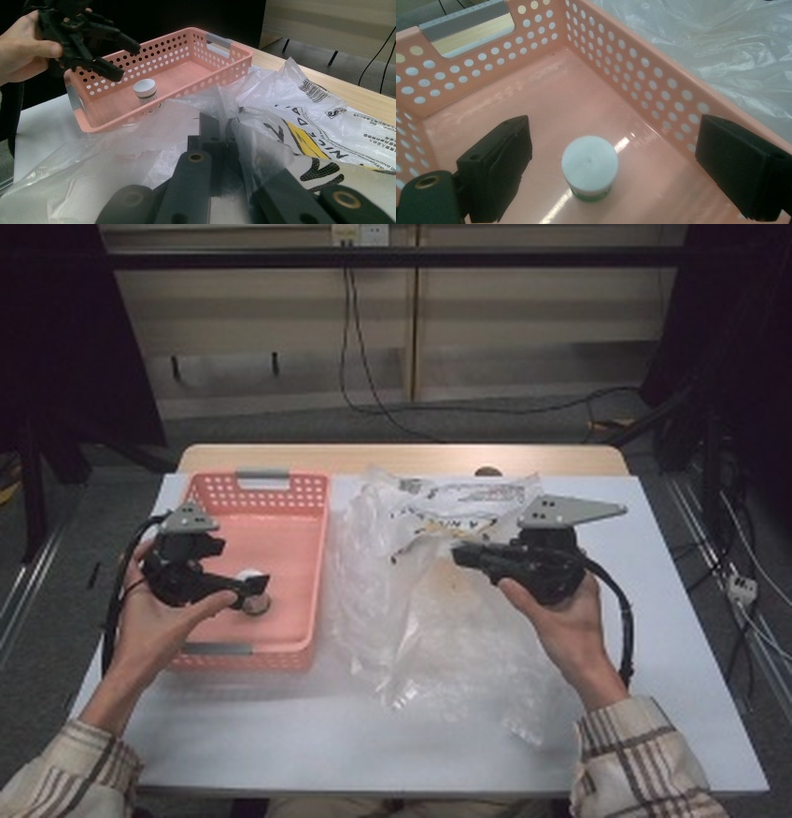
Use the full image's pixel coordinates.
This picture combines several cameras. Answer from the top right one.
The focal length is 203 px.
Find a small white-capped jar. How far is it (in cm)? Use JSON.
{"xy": [590, 168], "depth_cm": 14.0}
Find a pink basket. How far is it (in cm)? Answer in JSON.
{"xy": [657, 88], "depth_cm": 18.2}
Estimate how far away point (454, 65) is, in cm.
21.2
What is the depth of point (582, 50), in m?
0.255
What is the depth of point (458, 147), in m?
0.206
